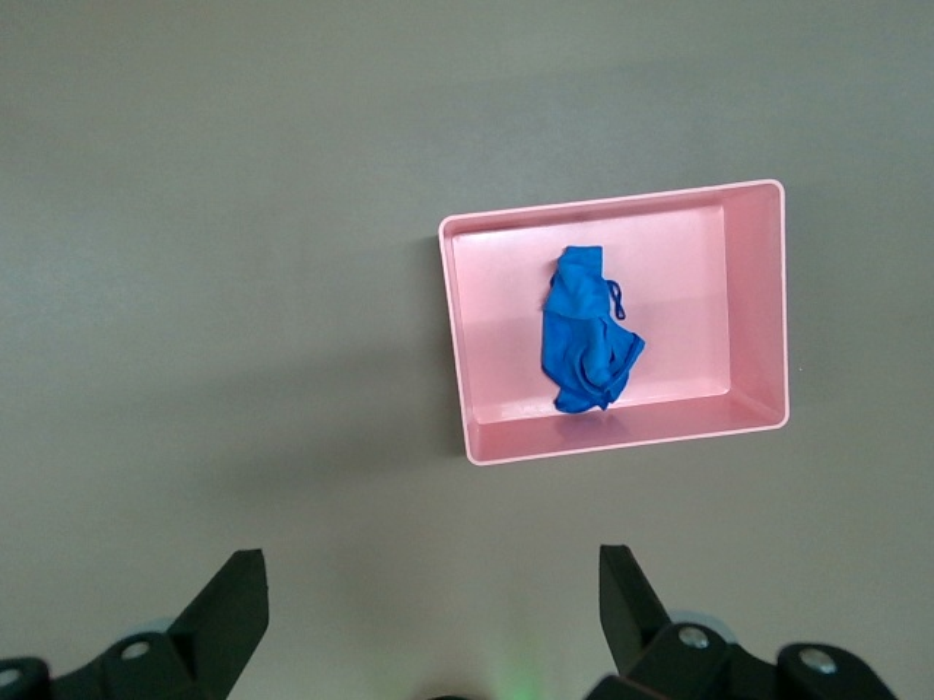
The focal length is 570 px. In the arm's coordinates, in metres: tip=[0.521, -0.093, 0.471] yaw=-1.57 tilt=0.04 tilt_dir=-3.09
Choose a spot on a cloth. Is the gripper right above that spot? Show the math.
Cloth: at (588, 350)
Going straight down, the gripper lands at: (454, 354)
Offset right in the image: about 0.139 m
Offset up in the image: about -0.007 m
Image right, in the arm's axes = (cos(yaw), sin(yaw)) = (cos(-1.57), sin(-1.57)) = (0.001, -1.000)
Image up, in the arm's axes = (-sin(yaw), cos(yaw)) = (1.000, 0.001)
Move = offset right * image right + offset up * image up = 0.139 * (0.001, -1.000) + (-0.007) * (1.000, 0.001) = (-0.007, -0.139) m
Goal = tip + move = (0.521, -0.093) + (-0.007, -0.139) = (0.514, -0.232) m
Distance to move = sqrt((-0.007)^2 + (-0.139)^2) = 0.139 m
Lined up (within 0.02 m)? 0.139 >= 0.02, so no
